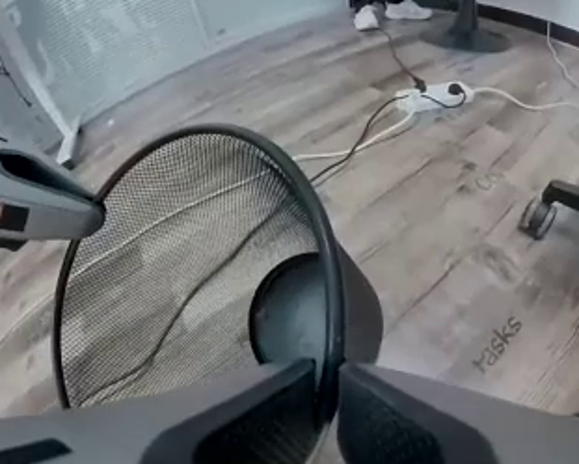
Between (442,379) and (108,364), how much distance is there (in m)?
0.55

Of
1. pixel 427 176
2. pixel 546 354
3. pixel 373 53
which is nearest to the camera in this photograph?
pixel 546 354

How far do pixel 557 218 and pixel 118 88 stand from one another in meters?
1.95

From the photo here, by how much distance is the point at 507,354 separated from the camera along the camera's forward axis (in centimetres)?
30.2

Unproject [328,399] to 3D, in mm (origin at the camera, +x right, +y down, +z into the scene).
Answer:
(14, 66, 100)

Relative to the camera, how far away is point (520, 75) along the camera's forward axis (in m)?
0.73

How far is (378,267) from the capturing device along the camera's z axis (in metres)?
0.44

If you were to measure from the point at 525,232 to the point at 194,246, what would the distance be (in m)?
0.64

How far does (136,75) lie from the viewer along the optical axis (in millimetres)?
1415

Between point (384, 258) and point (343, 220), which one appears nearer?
point (384, 258)

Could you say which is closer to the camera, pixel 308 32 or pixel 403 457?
pixel 403 457

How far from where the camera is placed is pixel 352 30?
4.302 feet

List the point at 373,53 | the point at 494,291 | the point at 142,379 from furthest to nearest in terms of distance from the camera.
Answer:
the point at 373,53
the point at 142,379
the point at 494,291

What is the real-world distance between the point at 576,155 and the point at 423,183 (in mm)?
433

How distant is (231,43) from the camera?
5.188ft

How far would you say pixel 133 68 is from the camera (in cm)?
138.3

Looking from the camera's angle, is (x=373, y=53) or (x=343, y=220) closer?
(x=343, y=220)

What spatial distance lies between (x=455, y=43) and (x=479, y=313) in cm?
122.4

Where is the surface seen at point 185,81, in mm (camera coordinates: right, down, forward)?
(-547, -758, 1321)

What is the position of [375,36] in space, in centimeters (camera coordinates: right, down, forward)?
(39.8, -98.0, 118.8)

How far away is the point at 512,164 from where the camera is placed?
19.67 inches

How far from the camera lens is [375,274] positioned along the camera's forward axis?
43.7 cm

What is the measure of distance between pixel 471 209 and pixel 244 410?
53.6 centimetres
